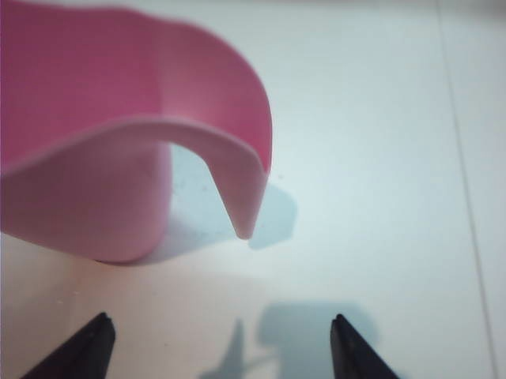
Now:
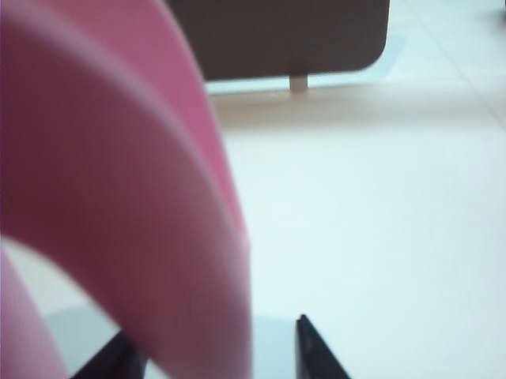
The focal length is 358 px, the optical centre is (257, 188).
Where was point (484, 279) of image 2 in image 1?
[383, 116]
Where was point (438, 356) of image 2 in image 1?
[344, 152]
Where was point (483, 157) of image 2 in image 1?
[417, 37]
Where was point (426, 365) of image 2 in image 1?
[336, 155]
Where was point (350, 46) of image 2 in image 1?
out of view
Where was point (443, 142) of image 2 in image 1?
[395, 21]
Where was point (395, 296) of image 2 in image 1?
[330, 122]
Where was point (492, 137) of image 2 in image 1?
[430, 21]
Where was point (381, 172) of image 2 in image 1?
[343, 40]
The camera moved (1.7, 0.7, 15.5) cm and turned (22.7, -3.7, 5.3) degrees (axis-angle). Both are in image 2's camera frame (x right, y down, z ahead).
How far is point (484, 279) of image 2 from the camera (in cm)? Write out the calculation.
In image 1: (383, 116)
Lens distortion: small
Corrected for the turn = (383, 116) rotated by (-22.7, 3.7, -5.3) degrees = (408, 247)
Parallax in x = 408 - 484 = -76 px
Pixels from centre = 408 - 257 = 151 px
Depth = (focal length * move right - pixels from centre * move ahead) / parallax = (358 * 1.7 - 151 * 15.5) / (-76) = (608.6 - 2340.5) / (-76) = -1731.9 / (-76) = 22.8 cm
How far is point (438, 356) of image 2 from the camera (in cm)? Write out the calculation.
In image 1: (344, 152)
Lens distortion: small
Corrected for the turn = (344, 152) rotated by (-22.7, 3.7, -5.3) degrees = (376, 288)
Parallax in y = 288 - 356 = -68 px
Pixels from centre = 288 - 188 = 100 px
Depth = (focal length * move down - pixels from centre * move ahead) / parallax = (358 * 0.7 - 100 * 15.5) / (-68) = (250.6 - 1550) / (-68) = -1299.4 / (-68) = 19.1 cm
